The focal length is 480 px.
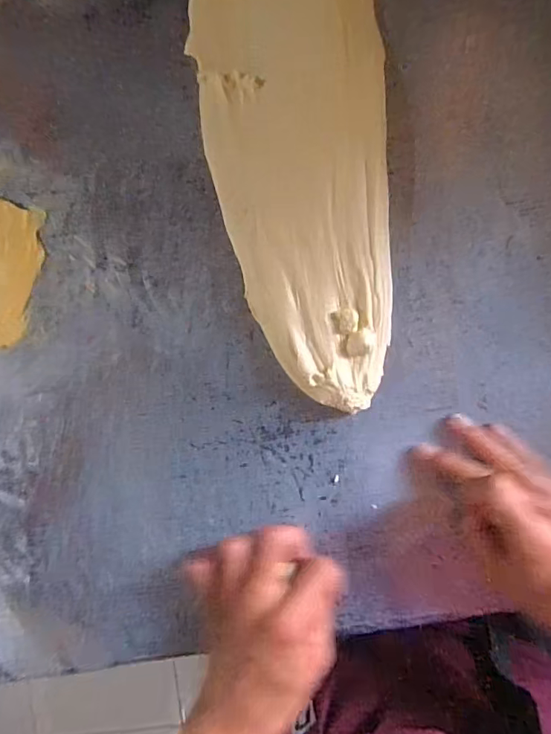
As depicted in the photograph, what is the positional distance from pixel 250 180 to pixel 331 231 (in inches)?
2.82

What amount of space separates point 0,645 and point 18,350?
21.8 centimetres

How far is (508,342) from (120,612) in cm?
34.5

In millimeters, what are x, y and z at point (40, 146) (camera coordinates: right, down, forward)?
(-188, -179, 378)

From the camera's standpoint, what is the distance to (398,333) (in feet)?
1.144

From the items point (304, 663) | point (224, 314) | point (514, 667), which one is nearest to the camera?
point (304, 663)

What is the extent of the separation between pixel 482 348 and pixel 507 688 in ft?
0.868

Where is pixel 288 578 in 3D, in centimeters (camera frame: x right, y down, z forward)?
(0.9, 13.7, 32.8)

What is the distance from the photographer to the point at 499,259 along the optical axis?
339mm

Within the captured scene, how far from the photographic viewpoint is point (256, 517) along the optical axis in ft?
1.182

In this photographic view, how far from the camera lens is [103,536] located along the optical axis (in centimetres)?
37.5

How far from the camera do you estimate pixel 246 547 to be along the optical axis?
0.332 m

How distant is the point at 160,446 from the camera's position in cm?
37.0

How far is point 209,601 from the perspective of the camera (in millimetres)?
341

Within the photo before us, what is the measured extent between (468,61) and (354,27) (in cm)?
9.2

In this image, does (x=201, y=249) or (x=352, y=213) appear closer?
(x=352, y=213)

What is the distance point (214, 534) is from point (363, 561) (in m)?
0.109

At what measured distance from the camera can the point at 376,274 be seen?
33.6cm

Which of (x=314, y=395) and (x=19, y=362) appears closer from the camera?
(x=314, y=395)

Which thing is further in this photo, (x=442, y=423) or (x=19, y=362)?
(x=19, y=362)

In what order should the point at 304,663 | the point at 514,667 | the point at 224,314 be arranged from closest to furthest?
the point at 304,663, the point at 224,314, the point at 514,667

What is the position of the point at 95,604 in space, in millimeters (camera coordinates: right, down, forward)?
(-132, 172, 374)

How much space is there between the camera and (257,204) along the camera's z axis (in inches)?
13.48
